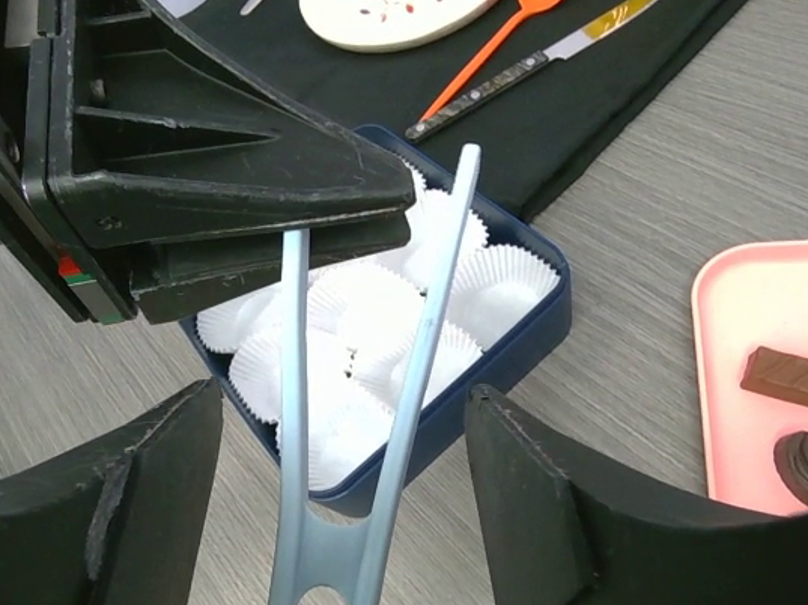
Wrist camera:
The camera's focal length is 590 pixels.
Input: Seen through the back of a slide of this image, which side holds the blue box at (x=539, y=333), left or right?
Output: left
Input: Which border of the frame, left or right, lies furthest from the tray at (x=757, y=292)?
Output: left
Input: Turning the image 90 degrees counterclockwise, in which half would the blue box at (x=539, y=333) land, top or bottom?
Output: top
